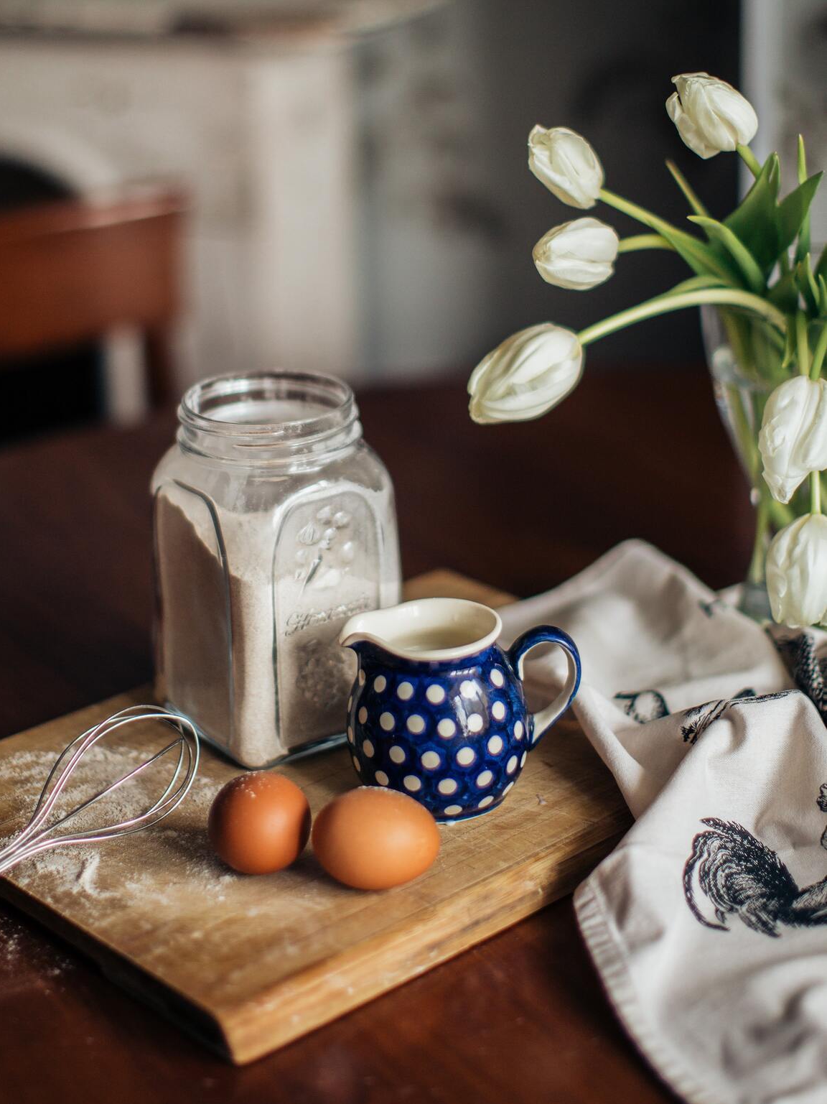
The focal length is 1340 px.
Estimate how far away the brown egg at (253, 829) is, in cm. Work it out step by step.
Edges: (208, 822), (311, 822)
Real size ≈ 4.6 cm
Size in pixels = 311 - 208 = 103 px
Distance = focal length × real size / size in pixels = 1340 × 4.6 / 103 = 59.8 cm
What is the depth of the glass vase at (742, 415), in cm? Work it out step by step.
Edges: (734, 310), (778, 620)
Real size ≈ 18.7 cm
Size in pixels = √((778 - 734)² + (620 - 310)²) = 313 px
Distance = focal length × real size / size in pixels = 1340 × 18.7 / 313 = 80.1 cm
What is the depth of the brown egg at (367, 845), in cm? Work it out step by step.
Edges: (311, 838), (440, 838)
Real size ≈ 5.5 cm
Size in pixels = 440 - 311 = 129 px
Distance = focal length × real size / size in pixels = 1340 × 5.5 / 129 = 57.1 cm
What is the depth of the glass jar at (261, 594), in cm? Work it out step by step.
Edges: (266, 371), (276, 764)
Real size ≈ 20.4 cm
Size in pixels = √((276 - 266)² + (764 - 371)²) = 393 px
Distance = focal length × real size / size in pixels = 1340 × 20.4 / 393 = 69.6 cm
